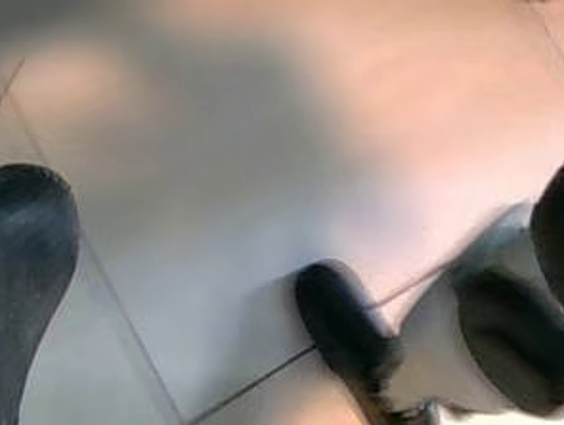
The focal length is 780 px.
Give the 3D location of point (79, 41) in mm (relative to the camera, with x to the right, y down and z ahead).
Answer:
(-206, -174, 779)

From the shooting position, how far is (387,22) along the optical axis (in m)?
0.852

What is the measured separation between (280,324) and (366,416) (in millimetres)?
109

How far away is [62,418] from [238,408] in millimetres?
148

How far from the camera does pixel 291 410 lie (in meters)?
0.698

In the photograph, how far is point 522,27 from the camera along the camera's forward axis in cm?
88.4

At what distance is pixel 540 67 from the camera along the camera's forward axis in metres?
0.875

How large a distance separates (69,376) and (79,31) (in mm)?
345

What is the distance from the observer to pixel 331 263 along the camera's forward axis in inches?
29.48

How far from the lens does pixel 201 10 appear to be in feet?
2.681

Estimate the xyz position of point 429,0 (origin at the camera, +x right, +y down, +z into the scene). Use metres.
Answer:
(0.164, -0.236, 0.868)

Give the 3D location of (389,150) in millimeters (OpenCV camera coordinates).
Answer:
(111, -65, 815)

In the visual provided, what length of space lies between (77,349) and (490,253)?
0.398 m

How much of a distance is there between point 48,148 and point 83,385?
0.226 metres

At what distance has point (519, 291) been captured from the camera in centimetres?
37.9

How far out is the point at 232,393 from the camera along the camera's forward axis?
68.8 centimetres

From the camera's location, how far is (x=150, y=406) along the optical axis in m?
0.669
